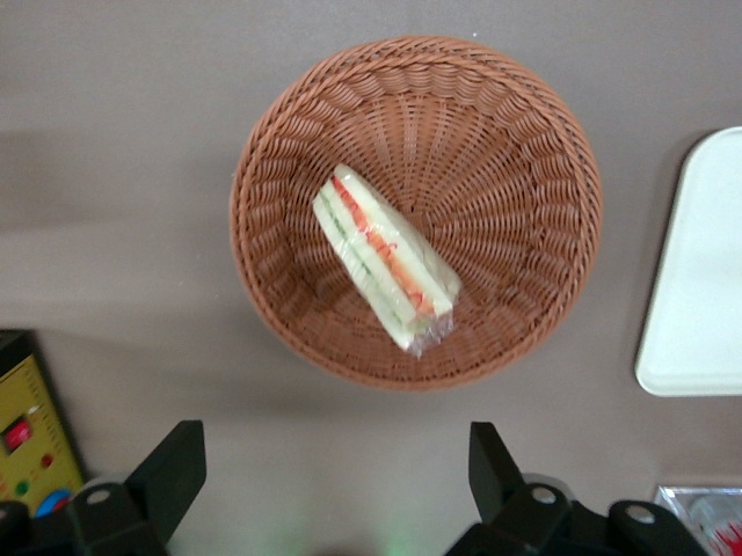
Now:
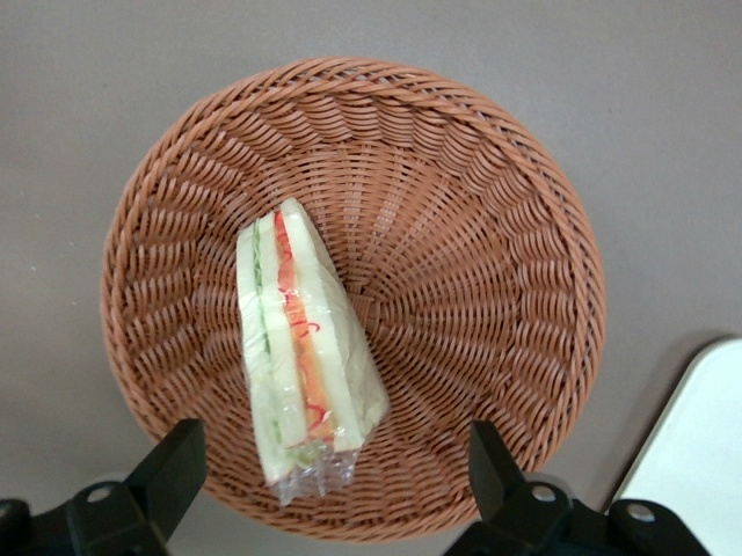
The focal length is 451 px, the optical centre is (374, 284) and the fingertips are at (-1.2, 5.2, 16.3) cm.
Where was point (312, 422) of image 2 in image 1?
[417, 304]
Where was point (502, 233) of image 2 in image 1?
[499, 125]
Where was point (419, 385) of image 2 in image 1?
[477, 260]
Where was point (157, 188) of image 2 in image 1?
[249, 195]
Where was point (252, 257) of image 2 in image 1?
[330, 216]
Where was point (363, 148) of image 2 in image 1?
[374, 106]
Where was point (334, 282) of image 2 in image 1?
[392, 211]
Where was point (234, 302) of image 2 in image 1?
[327, 252]
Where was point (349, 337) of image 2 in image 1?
[418, 244]
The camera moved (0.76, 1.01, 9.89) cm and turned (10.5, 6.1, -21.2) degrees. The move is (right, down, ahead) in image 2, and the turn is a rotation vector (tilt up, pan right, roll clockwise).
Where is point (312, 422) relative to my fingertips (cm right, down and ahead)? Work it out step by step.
In image 1: (417, 304)
Lens distortion: small
With the camera's turn undone = (417, 304) rotated by (-10.5, -6.1, 21.2) degrees = (345, 392)
Shift in x = 345 - 312 = 33 px
Pixels from centre = 345 - 374 = -29 px
Depth = (focal length * move right - pixels from centre * move ahead) / shift = (451 * 0.76 - (-29) * 9.89) / 33 = (342.76 - (-286.81)) / 33 = 629.57 / 33 = 19.1 cm
Right of the camera = (x - centre x) * depth / focal length = (312 - 374) * 19.1 / 451 = -2.6 cm
Down from the camera = (y - centre y) * depth / focal length = (422 - 284) * 19.1 / 451 = 5.8 cm
From the fingertips = (right, down, depth) - fingertips = (-2.6, 5.8, 19.1) - (-1.2, 5.2, 16.3) = (-1.4, 0.6, 2.8) cm
Between the fingers? no
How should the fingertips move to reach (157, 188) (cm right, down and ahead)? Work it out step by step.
In image 1: (249, 195)
Lens distortion: small
With the camera's turn undone = (249, 195) rotated by (-10.5, -6.1, 21.2) degrees = (227, 228)
Shift in x = 227 - 157 = 70 px
Pixels from centre = 227 - 374 = -147 px
Depth = (focal length * move right - pixels from centre * move ahead) / shift = (451 * 0.76 - (-147) * 9.89) / 70 = (342.76 - (-1453.83)) / 70 = 1796.59 / 70 = 25.7 cm
Right of the camera = (x - centre x) * depth / focal length = (157 - 374) * 25.7 / 451 = -12.4 cm
Down from the camera = (y - centre y) * depth / focal length = (188 - 284) * 25.7 / 451 = -5.5 cm
From the fingertips = (right, down, depth) - fingertips = (-12.4, -5.5, 25.7) - (-1.2, 5.2, 16.3) = (-11.2, -10.7, 9.4) cm
Between the fingers? no
